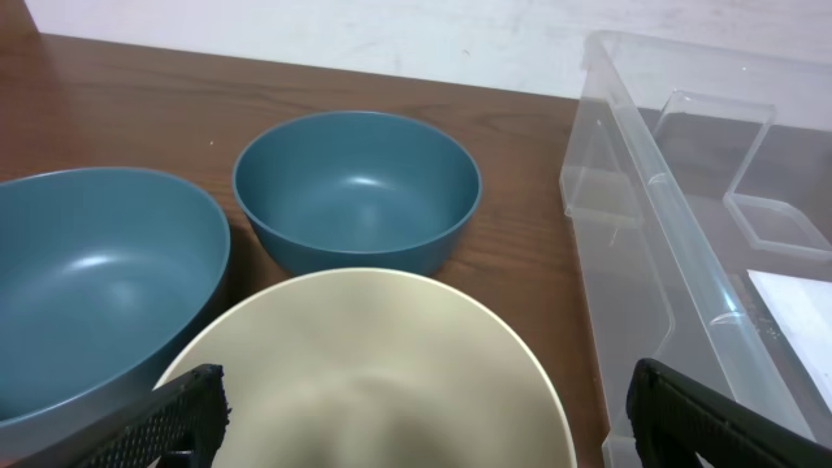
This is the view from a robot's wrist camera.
Ignoring sideways offset, the white bowl at (385, 377) is ahead of the fingertips along the tool axis by 0.100 m.
Measured left/right from the fingertips, the blue bowl at (359, 182) sits 0.054 m left.
The approach depth from the fingertips to the blue bowl at (359, 182) is about 0.295 m.
Horizontally, the white bowl at (385, 377) is offset from the gripper to the left.
